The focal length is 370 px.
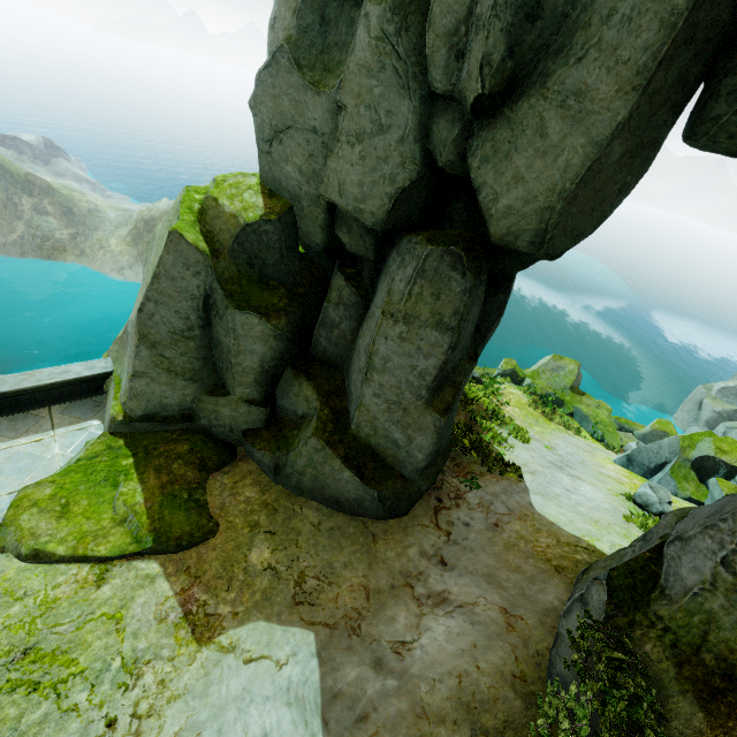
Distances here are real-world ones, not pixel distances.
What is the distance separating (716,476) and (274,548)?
16.9m

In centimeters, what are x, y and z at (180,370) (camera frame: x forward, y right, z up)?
(964, -493, -5)

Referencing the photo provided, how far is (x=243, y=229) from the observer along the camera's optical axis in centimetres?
877

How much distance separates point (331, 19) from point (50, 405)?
12036mm

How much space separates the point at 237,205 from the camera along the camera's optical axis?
28.9 ft

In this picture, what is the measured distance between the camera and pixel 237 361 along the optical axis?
9.40 meters

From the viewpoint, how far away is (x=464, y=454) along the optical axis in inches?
471

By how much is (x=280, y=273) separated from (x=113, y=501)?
6.65 metres

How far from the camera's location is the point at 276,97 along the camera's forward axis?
24.6 ft

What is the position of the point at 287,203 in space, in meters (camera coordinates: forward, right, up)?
(9.20, -2.03, 4.13)

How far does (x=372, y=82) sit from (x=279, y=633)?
10334 millimetres

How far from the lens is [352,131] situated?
695cm

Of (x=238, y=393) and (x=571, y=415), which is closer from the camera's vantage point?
(x=238, y=393)

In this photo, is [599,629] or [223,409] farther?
[223,409]

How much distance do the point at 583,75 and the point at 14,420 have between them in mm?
14575

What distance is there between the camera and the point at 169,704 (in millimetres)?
6141

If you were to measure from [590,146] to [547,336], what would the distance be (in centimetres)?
7334

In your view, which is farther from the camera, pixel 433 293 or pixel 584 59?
pixel 433 293

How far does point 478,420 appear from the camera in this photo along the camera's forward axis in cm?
1403

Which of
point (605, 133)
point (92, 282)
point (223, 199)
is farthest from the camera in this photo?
point (92, 282)

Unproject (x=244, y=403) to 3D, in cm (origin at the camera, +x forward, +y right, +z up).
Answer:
(1010, -339, -96)

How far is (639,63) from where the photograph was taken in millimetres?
4523

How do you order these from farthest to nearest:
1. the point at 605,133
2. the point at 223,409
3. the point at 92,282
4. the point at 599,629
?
the point at 92,282 > the point at 223,409 > the point at 605,133 > the point at 599,629
